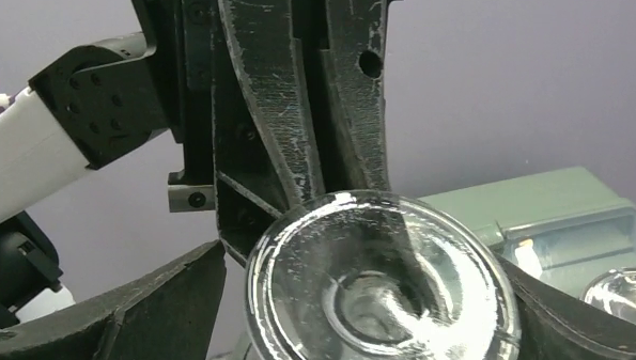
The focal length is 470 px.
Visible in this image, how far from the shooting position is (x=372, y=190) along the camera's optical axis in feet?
0.374

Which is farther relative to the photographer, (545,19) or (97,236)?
(97,236)

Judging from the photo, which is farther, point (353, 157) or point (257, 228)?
point (257, 228)

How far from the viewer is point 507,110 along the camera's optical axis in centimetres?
66.9

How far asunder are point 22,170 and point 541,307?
1.016ft

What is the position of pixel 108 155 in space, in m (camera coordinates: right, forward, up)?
(-0.115, 0.268, 0.013)

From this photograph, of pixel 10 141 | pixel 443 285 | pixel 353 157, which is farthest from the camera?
pixel 10 141

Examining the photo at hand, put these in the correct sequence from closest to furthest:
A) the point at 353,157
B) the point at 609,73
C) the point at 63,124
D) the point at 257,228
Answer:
the point at 353,157 < the point at 257,228 < the point at 63,124 < the point at 609,73

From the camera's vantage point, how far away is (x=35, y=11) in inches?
23.65

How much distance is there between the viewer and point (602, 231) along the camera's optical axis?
0.504m

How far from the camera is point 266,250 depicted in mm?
102

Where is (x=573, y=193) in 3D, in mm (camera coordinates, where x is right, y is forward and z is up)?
(313, 540, -17)

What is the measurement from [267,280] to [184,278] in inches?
1.22

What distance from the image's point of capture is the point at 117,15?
0.608 meters

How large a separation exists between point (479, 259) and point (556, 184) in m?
0.537

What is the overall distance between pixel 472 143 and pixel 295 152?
1.998ft

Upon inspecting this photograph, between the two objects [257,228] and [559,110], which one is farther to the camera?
[559,110]

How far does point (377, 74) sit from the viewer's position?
0.138 metres

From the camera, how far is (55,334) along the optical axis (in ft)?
0.259

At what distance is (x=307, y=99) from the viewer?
0.436 feet

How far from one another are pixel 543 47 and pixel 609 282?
0.502 m

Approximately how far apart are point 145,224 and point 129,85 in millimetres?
486

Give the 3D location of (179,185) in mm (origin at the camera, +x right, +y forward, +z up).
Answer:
(-50, 173, -2)
